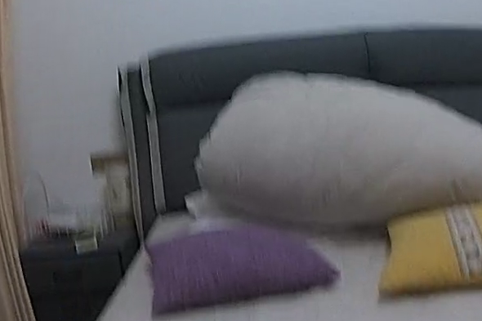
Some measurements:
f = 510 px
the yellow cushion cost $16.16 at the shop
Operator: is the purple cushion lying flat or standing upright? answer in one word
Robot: flat
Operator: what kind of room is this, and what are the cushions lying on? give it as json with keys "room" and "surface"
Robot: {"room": "bedroom", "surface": "bed"}
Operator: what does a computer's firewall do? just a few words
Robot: blocks unwanted network traffic
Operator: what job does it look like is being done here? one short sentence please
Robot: it looks like someone is tidying or making the bed, though no action is clearly visible.
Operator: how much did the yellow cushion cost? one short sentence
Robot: the yellow cushion cost $16.16.
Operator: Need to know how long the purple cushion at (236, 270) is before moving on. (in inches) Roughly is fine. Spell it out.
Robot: Sixteen inches
